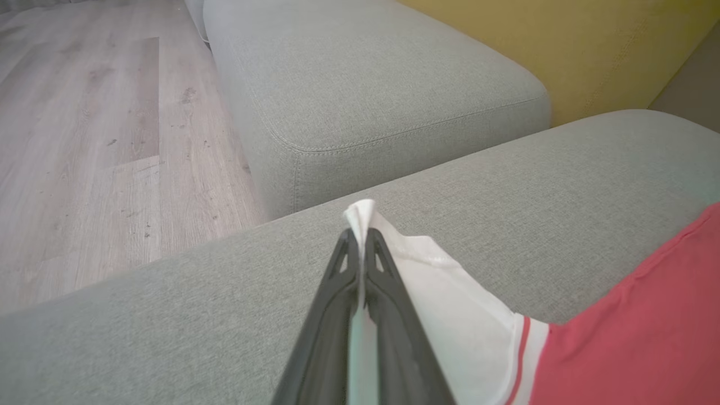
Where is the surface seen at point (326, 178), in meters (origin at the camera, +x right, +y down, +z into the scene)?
(-0.046, -0.049, 0.375)

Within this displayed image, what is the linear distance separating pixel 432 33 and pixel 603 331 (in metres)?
0.637

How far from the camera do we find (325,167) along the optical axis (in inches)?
14.56

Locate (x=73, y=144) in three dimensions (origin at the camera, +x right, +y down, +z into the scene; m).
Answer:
(-0.964, -0.235, 0.874)

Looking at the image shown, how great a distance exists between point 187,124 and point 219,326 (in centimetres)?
102.6

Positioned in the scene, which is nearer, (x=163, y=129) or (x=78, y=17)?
(x=163, y=129)

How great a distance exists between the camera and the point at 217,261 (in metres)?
0.216

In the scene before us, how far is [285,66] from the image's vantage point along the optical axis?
18.59 inches

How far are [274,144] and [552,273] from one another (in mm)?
355

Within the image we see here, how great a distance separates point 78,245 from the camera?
63.3cm

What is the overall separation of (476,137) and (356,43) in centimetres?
29.2

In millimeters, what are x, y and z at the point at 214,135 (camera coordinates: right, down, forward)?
(-497, -268, 925)

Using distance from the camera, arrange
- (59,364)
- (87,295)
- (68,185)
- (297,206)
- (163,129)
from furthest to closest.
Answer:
(163,129) > (68,185) > (297,206) > (87,295) > (59,364)

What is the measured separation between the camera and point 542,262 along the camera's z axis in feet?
0.663

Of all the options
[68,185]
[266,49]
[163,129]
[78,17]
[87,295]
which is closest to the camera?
[87,295]

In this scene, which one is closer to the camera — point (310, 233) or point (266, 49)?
point (310, 233)

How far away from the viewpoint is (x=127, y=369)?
0.154 m

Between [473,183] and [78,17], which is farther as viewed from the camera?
[78,17]

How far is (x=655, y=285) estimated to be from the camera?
182mm

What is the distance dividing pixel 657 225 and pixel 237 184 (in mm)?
831

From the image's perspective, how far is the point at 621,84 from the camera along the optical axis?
500 millimetres

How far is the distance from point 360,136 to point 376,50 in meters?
0.229

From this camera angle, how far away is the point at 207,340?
0.546 feet
